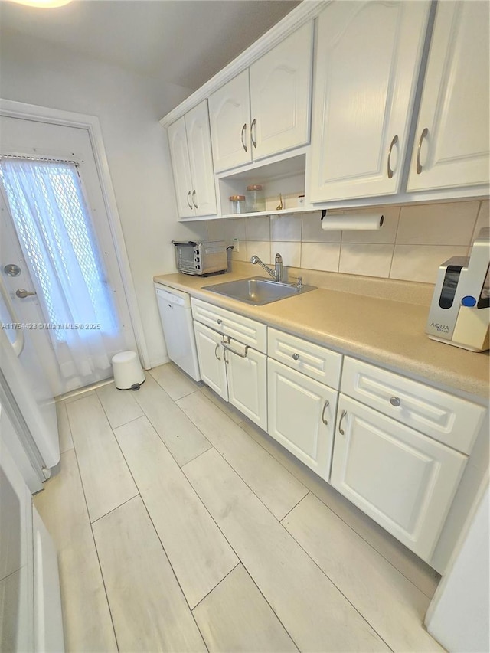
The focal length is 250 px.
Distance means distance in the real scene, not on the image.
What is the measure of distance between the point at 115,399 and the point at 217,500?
1.27 metres

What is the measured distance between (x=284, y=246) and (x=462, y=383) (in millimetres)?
1380

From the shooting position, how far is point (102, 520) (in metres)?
1.21

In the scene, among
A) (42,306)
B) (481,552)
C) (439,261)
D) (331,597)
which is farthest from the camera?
(42,306)

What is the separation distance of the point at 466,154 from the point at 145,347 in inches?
96.0

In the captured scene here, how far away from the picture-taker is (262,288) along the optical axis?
1932 mm

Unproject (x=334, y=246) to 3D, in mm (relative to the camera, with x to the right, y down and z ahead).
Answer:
(549, -486, 1514)

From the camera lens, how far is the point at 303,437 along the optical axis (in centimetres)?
124

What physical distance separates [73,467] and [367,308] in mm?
1910

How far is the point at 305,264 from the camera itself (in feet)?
5.59

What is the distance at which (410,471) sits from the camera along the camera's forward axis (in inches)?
34.3

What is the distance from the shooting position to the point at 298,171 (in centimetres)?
156

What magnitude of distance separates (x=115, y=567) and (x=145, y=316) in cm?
175

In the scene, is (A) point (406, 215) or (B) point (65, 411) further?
(B) point (65, 411)

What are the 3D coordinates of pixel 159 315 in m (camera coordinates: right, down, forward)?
(-0.82, -0.11, 2.38)

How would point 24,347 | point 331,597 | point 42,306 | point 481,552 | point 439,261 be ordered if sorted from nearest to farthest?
1. point 481,552
2. point 331,597
3. point 439,261
4. point 24,347
5. point 42,306

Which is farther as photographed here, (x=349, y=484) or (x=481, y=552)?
(x=349, y=484)

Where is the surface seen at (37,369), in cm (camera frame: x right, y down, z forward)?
(-132, 27, 158)

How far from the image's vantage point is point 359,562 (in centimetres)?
103

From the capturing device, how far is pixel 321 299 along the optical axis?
54.3 inches

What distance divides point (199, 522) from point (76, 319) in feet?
5.56

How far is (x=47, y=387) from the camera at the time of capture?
5.67 feet

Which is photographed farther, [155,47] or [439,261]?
[155,47]
